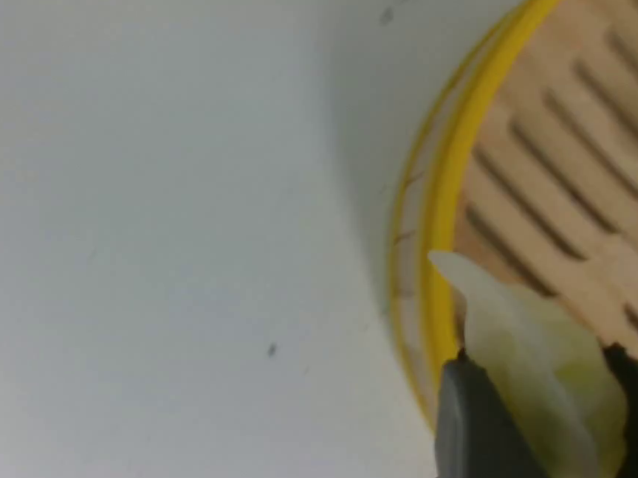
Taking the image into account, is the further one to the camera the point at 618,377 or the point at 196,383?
the point at 196,383

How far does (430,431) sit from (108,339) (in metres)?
0.124

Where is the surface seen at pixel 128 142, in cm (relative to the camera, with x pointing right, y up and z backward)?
(-7.1, 3.6, -24.7)

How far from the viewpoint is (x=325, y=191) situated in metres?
0.251

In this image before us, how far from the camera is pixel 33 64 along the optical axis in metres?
0.246

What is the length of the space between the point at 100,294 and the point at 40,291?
22 mm

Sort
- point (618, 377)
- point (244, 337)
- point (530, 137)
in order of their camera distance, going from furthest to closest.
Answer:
1. point (244, 337)
2. point (530, 137)
3. point (618, 377)

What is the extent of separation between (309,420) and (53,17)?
7.01 inches

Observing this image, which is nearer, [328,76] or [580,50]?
[580,50]

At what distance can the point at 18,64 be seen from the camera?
246 millimetres

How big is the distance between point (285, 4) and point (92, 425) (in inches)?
6.79

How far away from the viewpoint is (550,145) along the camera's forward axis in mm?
226

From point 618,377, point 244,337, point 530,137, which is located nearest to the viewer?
point 618,377

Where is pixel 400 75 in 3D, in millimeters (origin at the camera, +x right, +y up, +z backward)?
(30, 61, -255)

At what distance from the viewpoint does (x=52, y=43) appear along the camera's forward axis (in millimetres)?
247

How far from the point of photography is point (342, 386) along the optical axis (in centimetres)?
24.8

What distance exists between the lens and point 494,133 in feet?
0.734

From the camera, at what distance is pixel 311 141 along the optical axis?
0.252 meters

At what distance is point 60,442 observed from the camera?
24.1cm

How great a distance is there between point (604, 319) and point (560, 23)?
0.097 metres

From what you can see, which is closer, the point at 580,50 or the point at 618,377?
the point at 618,377

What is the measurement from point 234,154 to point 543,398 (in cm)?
16.9

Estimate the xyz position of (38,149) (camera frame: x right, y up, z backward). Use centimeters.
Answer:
(-10.5, 3.3, -24.5)
